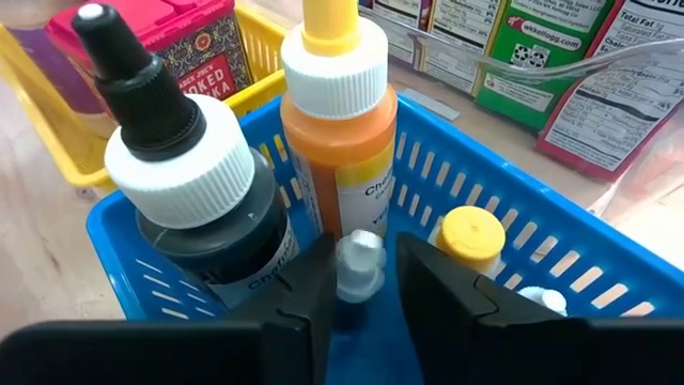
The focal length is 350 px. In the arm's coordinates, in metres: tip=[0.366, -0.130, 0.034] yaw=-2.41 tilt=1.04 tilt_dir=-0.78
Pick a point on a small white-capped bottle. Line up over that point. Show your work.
Small white-capped bottle: pixel (358, 259)
Going straight down, the gripper lands at: (373, 251)
Offset right in the picture ≈ -0.004 m
Offset up in the picture ≈ -0.006 m
Picture right, in the arm's axes = (cos(yaw), sin(yaw)) = (cos(-2.41), sin(-2.41)) = (-0.744, -0.668)
Picture up, in the arm's axes = (-sin(yaw), cos(yaw)) = (0.668, -0.744)
Move = offset right * picture right + offset up * picture up = -0.004 * (-0.744, -0.668) + (-0.006) * (0.668, -0.744) = (-0.001, 0.007) m
Goal = tip + move = (0.366, -0.130) + (-0.001, 0.007) = (0.365, -0.123) m
Length of the move = sqrt((-0.001)^2 + 0.007^2) = 0.007 m
Lined up to begin with (within 0.02 m)? 0.007 < 0.02, so yes
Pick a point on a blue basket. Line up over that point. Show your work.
Blue basket: pixel (150, 279)
Going straight down, the gripper lands at: (373, 251)
Offset right in the picture ≈ -0.068 m
Offset up in the picture ≈ -0.009 m
Picture right, in the arm's axes = (cos(yaw), sin(yaw)) = (cos(-2.41), sin(-2.41)) = (-0.744, -0.668)
Picture up, in the arm's axes = (-sin(yaw), cos(yaw)) = (0.668, -0.744)
Move = offset right * picture right + offset up * picture up = -0.068 * (-0.744, -0.668) + (-0.009) * (0.668, -0.744) = (0.045, 0.052) m
Goal = tip + move = (0.366, -0.130) + (0.045, 0.052) = (0.411, -0.078) m
Length of the move = sqrt(0.045^2 + 0.052^2) = 0.069 m
Lined up to begin with (within 0.02 m)? 0.069 >= 0.02, so no
